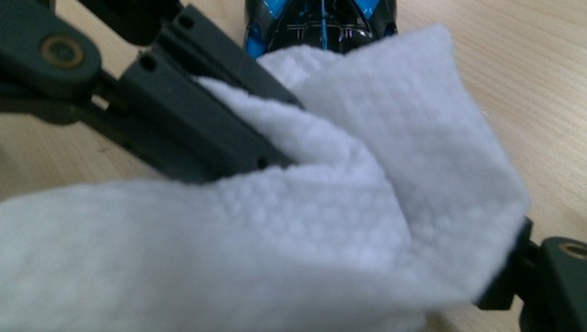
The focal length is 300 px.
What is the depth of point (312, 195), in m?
0.055
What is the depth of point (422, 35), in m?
0.065
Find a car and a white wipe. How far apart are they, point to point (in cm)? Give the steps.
Car: at (337, 25), depth: about 10.7 cm
White wipe: at (350, 241), depth: about 5.3 cm
Offset across the image: about 6.4 cm
Depth offset = 10.7 - 5.3 = 5.4 cm
Straight-line distance = sqrt(offset across the image^2 + depth offset^2) = sqrt(6.4^2 + 5.4^2) = 8.4 cm
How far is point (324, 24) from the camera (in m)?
0.106
